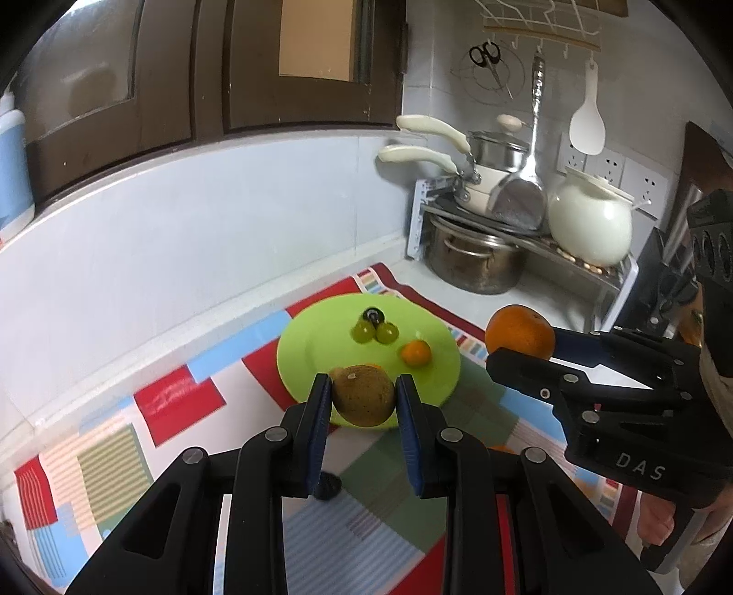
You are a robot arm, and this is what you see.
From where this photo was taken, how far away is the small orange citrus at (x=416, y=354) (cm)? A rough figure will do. I'd estimate 32 cm.
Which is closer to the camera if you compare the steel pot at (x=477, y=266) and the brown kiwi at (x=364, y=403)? Should be the brown kiwi.
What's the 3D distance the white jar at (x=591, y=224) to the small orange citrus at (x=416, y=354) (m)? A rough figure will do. My estimate is 0.31 m.
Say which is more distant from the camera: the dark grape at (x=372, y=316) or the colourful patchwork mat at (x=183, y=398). Looks like the dark grape.
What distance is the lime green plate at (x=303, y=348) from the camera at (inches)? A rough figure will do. That's 13 in.
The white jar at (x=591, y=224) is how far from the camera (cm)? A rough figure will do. Roughly 29 cm from the viewpoint.
